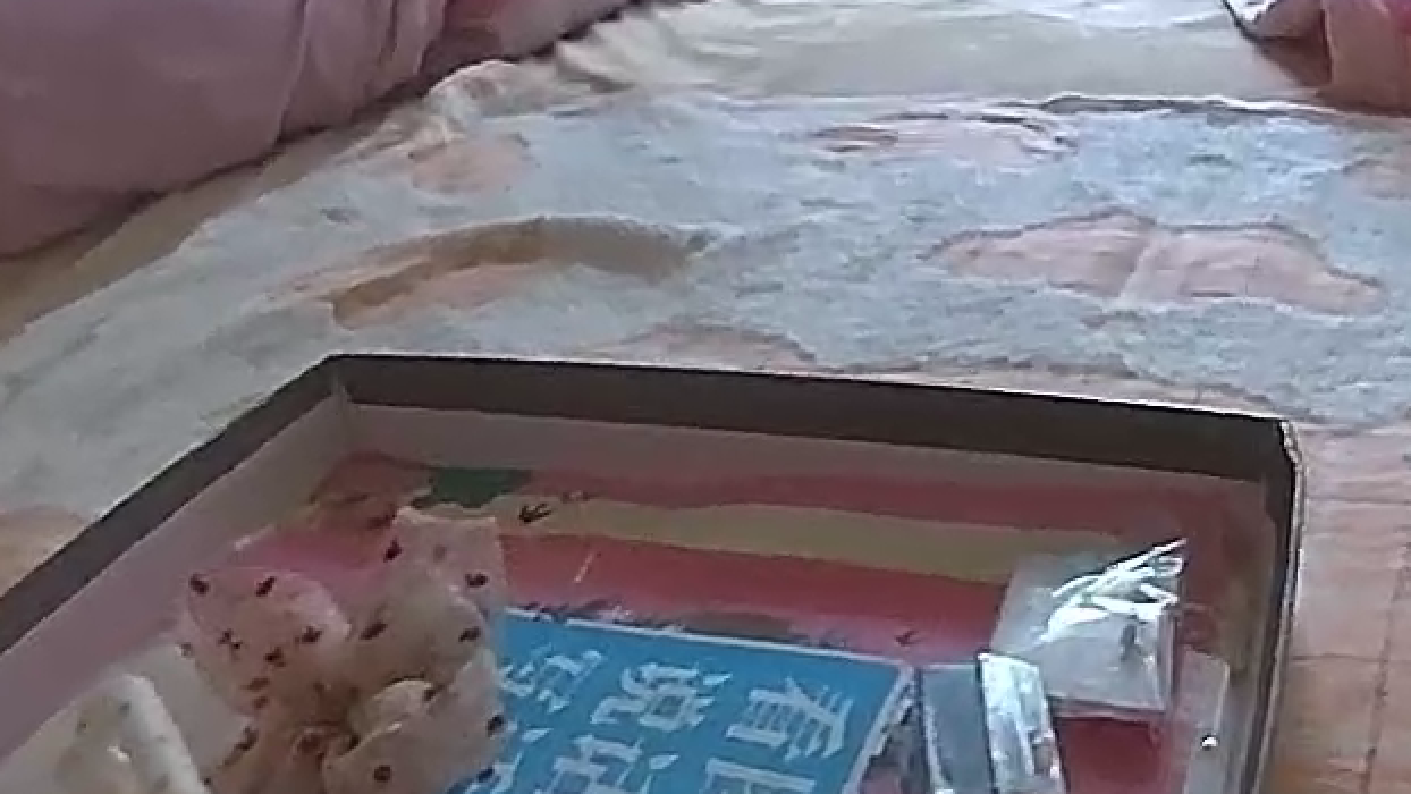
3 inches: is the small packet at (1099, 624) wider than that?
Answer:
no
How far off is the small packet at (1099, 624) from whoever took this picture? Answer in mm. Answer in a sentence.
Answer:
In this image, the depth of the small packet at (1099, 624) is roughly 310 millimetres.
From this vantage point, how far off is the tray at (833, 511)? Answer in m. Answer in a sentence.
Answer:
From the lens, the tray at (833, 511) is about 0.387 metres away.
